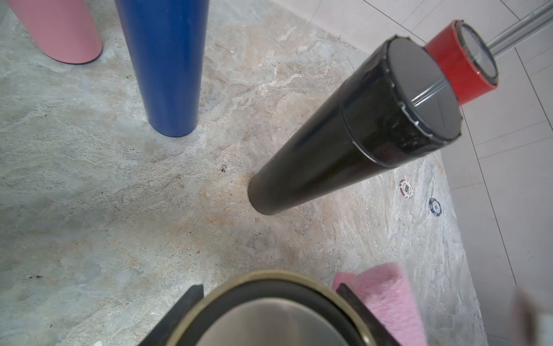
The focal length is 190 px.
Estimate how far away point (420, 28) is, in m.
0.489
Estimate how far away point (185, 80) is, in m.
0.183
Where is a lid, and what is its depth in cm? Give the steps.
Location: (415, 70)
Endpoints: (400, 37), (447, 140)
Size in pixels = √((447 - 400)² + (140 - 37)²) = 113 px
Actual size ≈ 5.8 cm
Depth = focal length · actual size / size in pixels = 190 · 5.8 / 113 = 9.8 cm
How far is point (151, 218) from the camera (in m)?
0.228
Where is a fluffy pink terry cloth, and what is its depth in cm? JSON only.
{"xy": [396, 306], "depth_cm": 13.5}
